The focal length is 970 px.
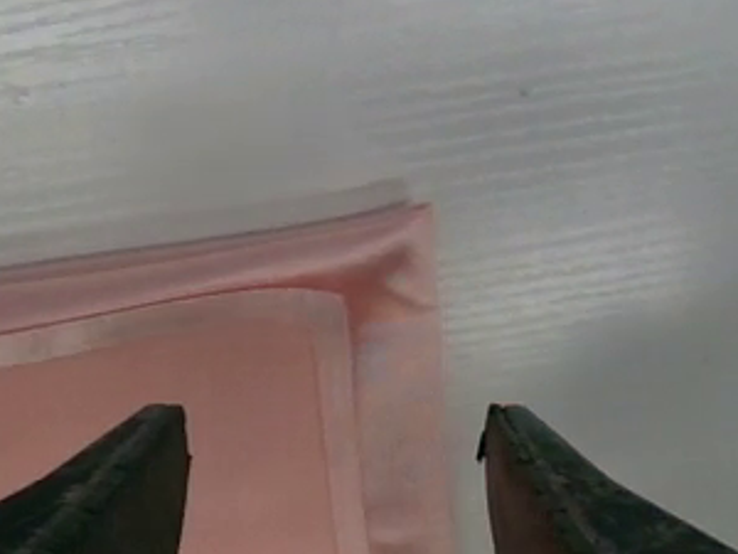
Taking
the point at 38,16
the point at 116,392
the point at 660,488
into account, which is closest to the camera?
the point at 660,488

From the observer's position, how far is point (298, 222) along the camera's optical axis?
0.221 m

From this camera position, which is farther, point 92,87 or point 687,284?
point 687,284

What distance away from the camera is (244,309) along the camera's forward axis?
8.85 inches

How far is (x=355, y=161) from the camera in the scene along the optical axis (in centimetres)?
21.9

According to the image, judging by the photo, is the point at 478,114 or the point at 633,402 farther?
the point at 633,402

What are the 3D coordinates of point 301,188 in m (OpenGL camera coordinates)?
(-0.015, 0.020, -0.219)

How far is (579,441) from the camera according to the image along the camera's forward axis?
0.405 ft

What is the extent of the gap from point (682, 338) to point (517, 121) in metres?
0.071

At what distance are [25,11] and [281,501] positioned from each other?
0.418ft

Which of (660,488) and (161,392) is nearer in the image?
(660,488)

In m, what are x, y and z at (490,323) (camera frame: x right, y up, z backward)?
(0.029, -0.011, -0.234)

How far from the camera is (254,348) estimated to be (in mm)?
227

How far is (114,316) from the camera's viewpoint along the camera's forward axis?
22.0 centimetres

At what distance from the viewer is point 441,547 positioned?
0.818ft

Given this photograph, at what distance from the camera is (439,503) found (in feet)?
0.807

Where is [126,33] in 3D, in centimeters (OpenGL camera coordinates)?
(-5.1, 5.1, -20.5)

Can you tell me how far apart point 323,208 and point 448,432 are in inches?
2.58

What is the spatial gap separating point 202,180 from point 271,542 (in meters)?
0.093

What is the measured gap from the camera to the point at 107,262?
21.8cm

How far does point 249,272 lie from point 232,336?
0.016 metres

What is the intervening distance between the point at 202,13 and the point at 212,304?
64mm

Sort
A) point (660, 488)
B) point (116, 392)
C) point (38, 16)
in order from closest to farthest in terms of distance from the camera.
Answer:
point (660, 488), point (38, 16), point (116, 392)
